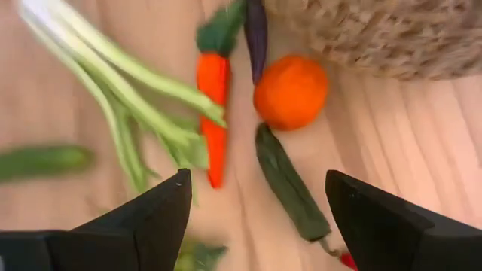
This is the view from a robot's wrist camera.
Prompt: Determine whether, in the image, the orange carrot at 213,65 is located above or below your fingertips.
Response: Above.

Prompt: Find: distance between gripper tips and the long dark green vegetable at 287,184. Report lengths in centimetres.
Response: About 16.1 centimetres.

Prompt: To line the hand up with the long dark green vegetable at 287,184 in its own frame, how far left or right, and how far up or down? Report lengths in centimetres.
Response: Right by 4.2 centimetres, down by 8.4 centimetres.

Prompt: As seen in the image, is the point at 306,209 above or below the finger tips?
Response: Below.

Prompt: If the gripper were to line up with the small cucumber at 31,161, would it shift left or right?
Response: Left.

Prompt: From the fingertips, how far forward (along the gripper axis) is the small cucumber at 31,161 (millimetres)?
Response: About 141 millimetres.

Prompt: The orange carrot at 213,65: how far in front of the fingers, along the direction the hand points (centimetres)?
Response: About 18.8 centimetres.

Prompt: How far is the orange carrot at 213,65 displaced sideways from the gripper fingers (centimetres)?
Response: Left by 3.8 centimetres.

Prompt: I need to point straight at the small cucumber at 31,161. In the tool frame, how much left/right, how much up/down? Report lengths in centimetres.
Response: Left by 23.7 centimetres, down by 6.2 centimetres.

